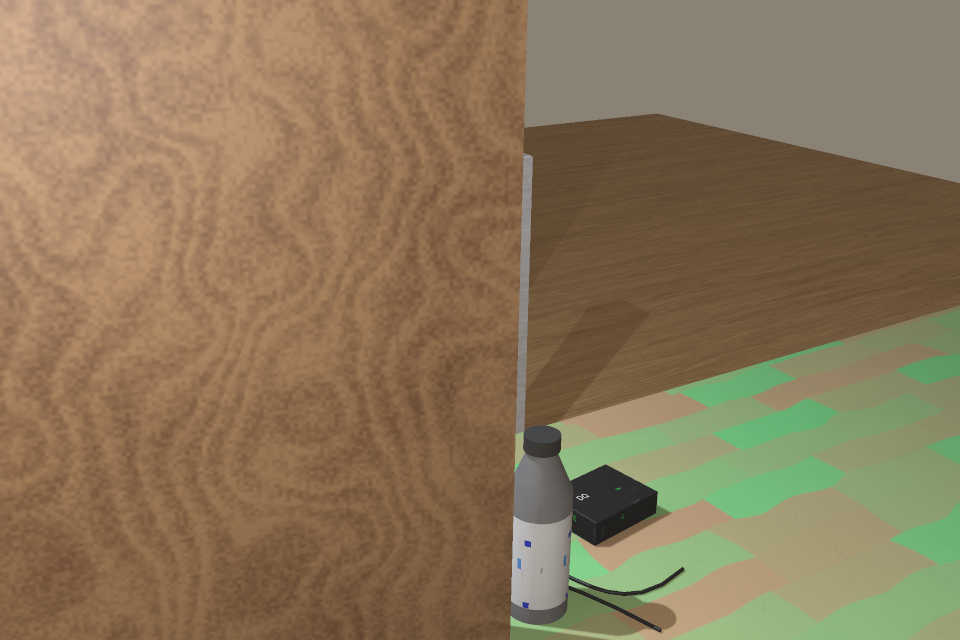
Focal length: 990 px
1. How far is the bottle at (x=541, y=530) from where the picture was taken, in inches? A rough figure will do.
31 inches
2. What is the distance between the box at (x=609, y=504) and the bottle at (x=541, y=530), measured point to point, in inches? A rough figure will do.
7 inches
3. What depth would a depth sensor at the camera report for the box at (x=609, y=504), in inches? A rough figure will do.
37 inches
4. farther from camera: the point at (x=591, y=542) than the point at (x=99, y=610)?
yes
